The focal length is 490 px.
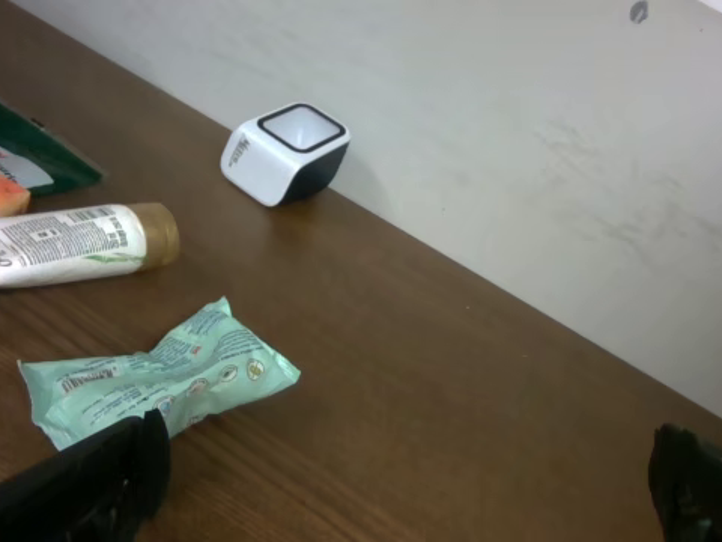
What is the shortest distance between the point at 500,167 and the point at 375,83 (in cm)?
18.3

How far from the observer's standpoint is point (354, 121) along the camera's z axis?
61.8cm

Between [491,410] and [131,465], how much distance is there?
363 millimetres

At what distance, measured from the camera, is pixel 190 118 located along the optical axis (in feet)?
2.133

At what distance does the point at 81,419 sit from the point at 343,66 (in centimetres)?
49.2

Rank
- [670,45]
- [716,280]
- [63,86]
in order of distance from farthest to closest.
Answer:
[63,86], [716,280], [670,45]

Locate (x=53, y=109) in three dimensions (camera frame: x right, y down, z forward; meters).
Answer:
(-0.316, -0.167, 0.523)

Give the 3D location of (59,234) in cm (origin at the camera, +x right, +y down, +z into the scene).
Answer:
(-18.1, -2.2, 30.6)

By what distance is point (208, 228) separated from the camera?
1.510ft

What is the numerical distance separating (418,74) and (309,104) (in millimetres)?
138

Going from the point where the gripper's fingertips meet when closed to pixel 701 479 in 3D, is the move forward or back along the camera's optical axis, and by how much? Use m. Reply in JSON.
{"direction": "back", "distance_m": 0.021}

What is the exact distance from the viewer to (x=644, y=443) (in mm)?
465

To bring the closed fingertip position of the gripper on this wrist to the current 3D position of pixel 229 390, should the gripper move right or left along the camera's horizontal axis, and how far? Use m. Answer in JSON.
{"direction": "left", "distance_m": 0.077}

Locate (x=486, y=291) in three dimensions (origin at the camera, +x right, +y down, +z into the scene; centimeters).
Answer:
(15.8, 2.5, 60.1)

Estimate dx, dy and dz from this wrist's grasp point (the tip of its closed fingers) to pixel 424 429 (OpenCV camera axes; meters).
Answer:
(0.041, 0.083, 0.263)

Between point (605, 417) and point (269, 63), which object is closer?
point (605, 417)

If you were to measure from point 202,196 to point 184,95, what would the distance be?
0.870 ft

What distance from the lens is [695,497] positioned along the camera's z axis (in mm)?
76

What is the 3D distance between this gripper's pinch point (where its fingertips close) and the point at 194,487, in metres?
0.201

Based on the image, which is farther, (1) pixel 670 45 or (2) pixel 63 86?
(2) pixel 63 86

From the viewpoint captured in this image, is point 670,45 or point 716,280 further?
point 716,280

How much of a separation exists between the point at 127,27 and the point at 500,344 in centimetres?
64.3

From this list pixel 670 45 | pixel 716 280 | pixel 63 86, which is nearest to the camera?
pixel 670 45

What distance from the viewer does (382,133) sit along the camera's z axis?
610 millimetres

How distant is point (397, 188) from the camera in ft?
2.065

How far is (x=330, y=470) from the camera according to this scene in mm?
297

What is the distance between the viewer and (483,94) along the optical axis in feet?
1.809
